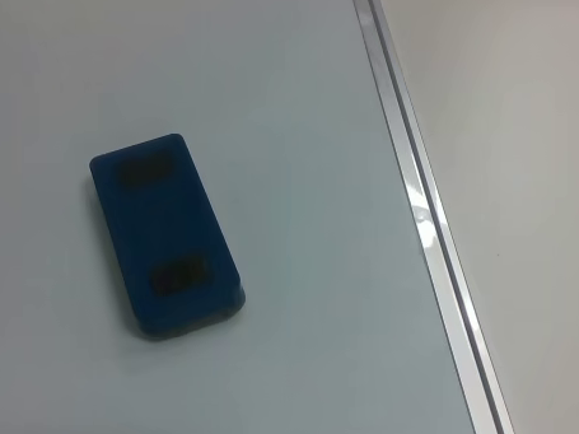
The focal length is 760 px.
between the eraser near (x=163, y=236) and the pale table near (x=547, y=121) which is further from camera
the pale table
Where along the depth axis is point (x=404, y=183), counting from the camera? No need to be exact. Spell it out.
forty-five centimetres
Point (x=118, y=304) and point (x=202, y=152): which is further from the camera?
point (x=202, y=152)
